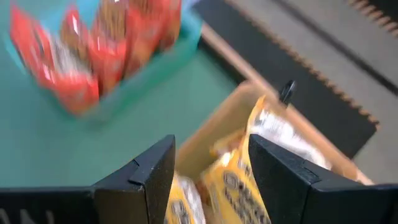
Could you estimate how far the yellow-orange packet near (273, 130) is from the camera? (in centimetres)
25 centimetres
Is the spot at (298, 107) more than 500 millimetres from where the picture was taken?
no
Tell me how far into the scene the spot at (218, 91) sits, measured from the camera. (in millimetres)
349 millimetres
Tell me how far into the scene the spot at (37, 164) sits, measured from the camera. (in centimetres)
31 centimetres
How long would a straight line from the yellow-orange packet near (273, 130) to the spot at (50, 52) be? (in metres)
0.30 metres
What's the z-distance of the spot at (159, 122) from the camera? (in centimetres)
33 centimetres
